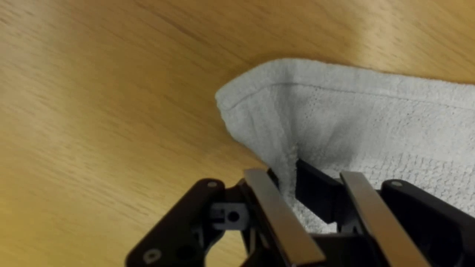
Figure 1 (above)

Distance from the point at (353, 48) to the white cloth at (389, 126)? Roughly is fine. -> about 0.05 m
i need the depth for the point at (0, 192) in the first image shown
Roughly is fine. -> about 0.19 m
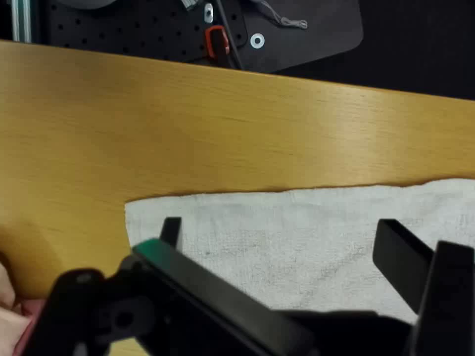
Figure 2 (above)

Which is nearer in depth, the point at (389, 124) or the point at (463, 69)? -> the point at (389, 124)
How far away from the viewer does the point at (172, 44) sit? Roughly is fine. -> about 0.52 m
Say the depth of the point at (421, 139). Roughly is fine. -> about 0.39 m
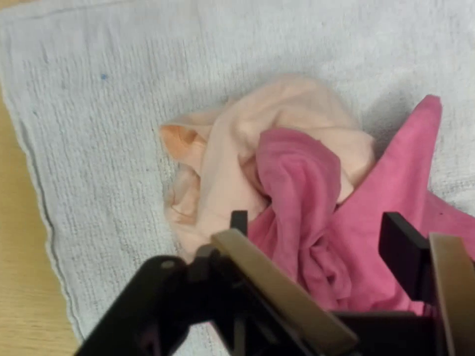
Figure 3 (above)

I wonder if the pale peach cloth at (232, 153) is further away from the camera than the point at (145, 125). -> no
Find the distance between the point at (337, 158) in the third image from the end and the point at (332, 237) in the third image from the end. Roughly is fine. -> about 0.08 m
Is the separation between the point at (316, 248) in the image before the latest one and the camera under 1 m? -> yes
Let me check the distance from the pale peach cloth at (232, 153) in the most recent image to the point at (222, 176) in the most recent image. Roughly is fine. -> about 0.02 m
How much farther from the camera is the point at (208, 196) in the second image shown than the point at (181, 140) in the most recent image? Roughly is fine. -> 0.11 m
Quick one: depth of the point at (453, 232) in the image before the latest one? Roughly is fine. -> about 0.42 m
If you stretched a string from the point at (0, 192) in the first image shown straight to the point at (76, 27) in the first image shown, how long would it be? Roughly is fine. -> about 0.13 m
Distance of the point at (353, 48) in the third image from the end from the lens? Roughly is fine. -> about 0.14 m
